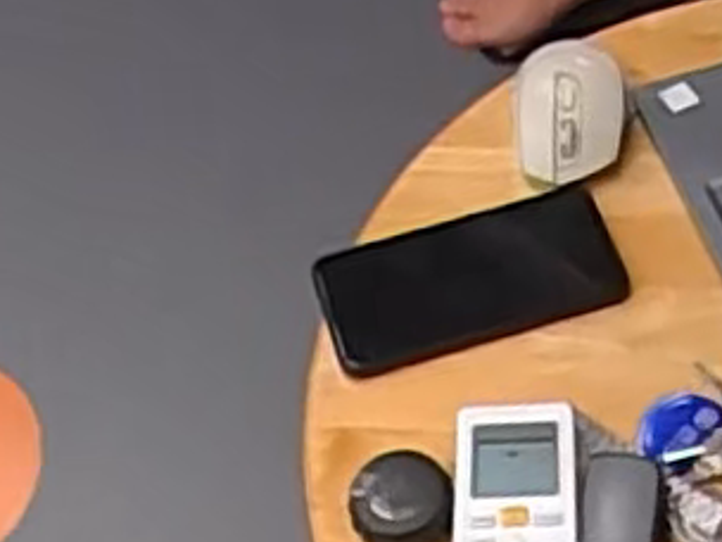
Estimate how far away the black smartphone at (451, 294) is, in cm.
84.0
